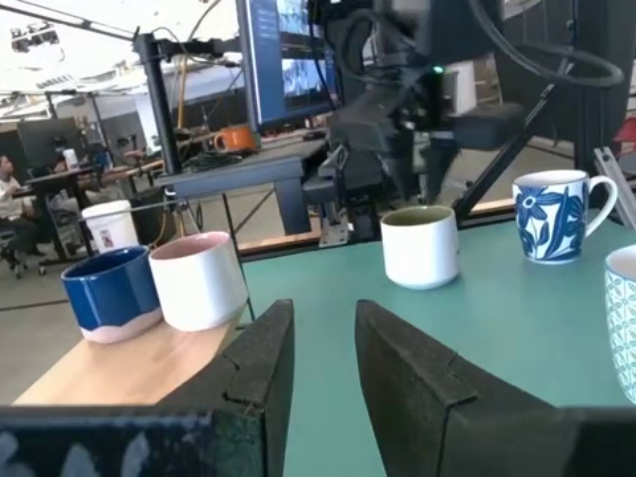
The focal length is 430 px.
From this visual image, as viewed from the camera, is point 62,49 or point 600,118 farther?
point 62,49

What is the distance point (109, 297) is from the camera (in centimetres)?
46.7

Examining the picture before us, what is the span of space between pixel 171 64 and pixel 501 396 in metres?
1.393

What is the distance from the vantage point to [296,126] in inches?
44.75

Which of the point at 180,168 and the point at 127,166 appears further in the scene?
the point at 127,166

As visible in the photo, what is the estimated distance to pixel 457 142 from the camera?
39.2 cm

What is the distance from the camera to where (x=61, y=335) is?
2.794 meters

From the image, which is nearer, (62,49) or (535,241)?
(535,241)

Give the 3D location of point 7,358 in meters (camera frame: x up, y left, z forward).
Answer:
(-0.778, 2.015, 2.606)

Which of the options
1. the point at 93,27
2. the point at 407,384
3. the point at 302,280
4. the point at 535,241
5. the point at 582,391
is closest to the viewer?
the point at 407,384

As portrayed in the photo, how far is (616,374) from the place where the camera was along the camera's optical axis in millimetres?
361

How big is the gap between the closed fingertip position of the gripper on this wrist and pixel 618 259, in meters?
0.301

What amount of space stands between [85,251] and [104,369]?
15.657ft

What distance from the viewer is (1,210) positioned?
13.827 feet

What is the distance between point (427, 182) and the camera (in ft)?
1.464

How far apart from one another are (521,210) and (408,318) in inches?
8.52

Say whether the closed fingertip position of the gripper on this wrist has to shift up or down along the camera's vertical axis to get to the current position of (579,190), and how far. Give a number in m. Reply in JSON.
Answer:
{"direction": "up", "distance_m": 0.078}

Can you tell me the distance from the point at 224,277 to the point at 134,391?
0.146m

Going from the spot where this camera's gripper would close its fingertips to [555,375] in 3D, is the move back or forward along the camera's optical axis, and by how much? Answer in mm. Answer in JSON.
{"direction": "forward", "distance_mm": 261}

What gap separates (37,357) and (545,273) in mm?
2953

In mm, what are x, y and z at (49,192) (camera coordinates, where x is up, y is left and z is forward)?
(485, 2841, 4318)

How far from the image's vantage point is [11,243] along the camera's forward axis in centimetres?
435.8

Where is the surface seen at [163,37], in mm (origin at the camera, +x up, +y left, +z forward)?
(574, 442, 1195)

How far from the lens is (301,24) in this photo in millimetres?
1170

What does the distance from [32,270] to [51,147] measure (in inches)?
53.79

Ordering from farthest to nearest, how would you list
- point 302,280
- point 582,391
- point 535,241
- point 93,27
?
point 93,27 → point 302,280 → point 535,241 → point 582,391

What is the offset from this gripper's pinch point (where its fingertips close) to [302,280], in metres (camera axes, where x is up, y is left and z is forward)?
(-0.044, 0.027, 0.555)
